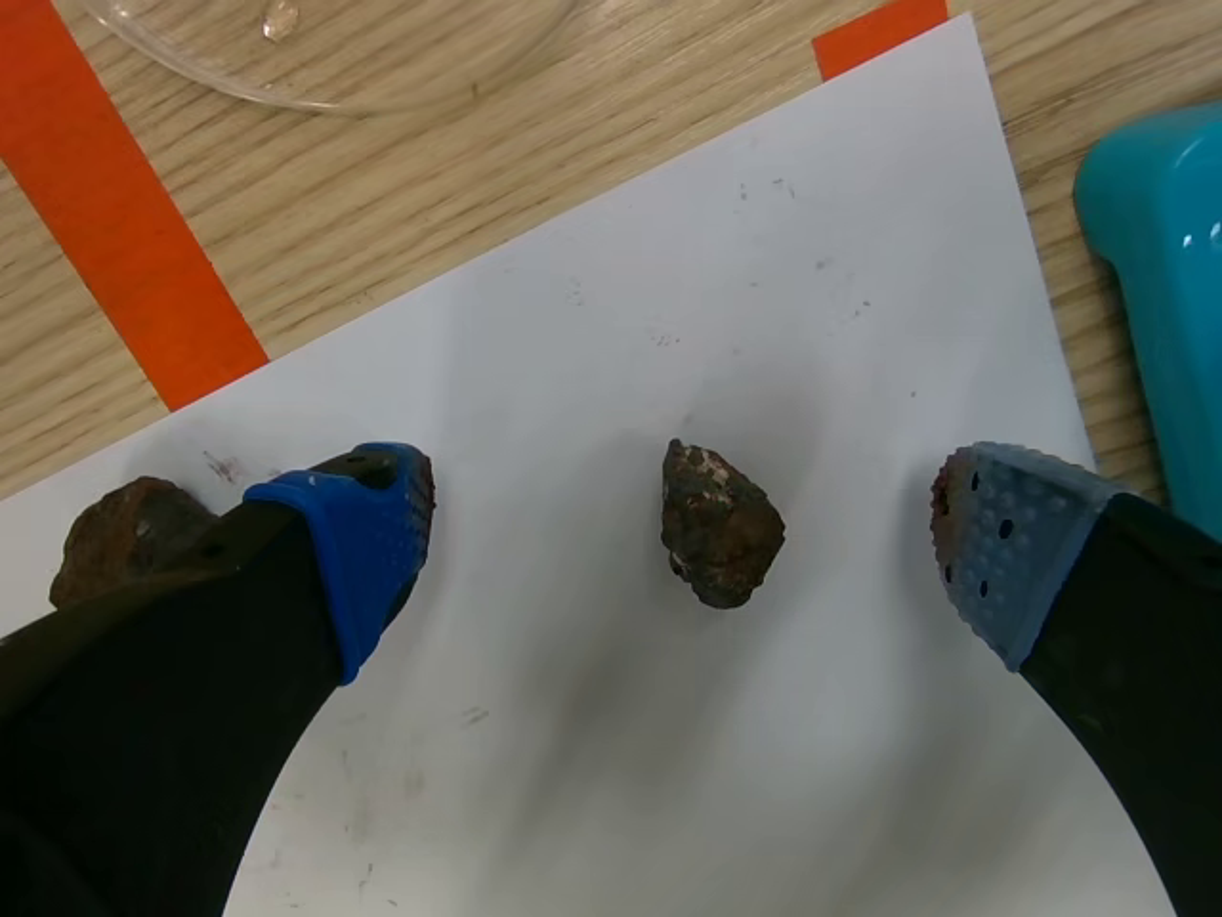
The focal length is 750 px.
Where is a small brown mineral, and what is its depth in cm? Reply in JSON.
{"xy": [724, 520], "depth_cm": 11.1}
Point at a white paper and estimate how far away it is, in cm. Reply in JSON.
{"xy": [804, 287], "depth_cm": 11.8}
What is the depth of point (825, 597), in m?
0.134
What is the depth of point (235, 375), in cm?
12.2
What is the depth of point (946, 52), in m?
0.107
